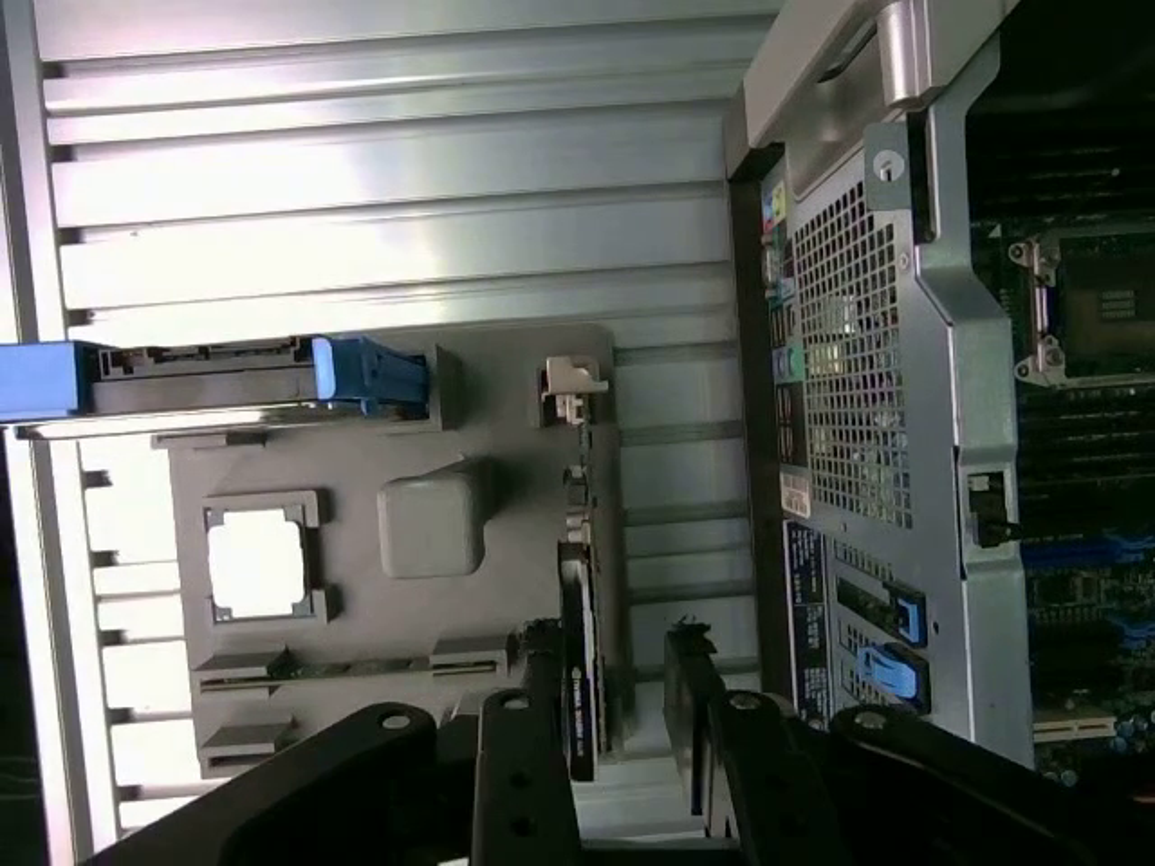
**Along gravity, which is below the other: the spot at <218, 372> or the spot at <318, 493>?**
It's the spot at <318, 493>.

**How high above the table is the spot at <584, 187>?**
Its height is 0 millimetres.

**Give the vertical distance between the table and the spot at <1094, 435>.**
Its height is 16 millimetres.

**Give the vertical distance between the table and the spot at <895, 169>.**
It's 151 millimetres up.

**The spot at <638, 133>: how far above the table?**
It's 0 millimetres up.

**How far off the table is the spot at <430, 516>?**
It's 146 millimetres up.

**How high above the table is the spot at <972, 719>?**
Its height is 165 millimetres.

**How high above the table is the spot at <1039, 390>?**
Its height is 15 millimetres.

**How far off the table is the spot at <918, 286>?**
Its height is 152 millimetres.

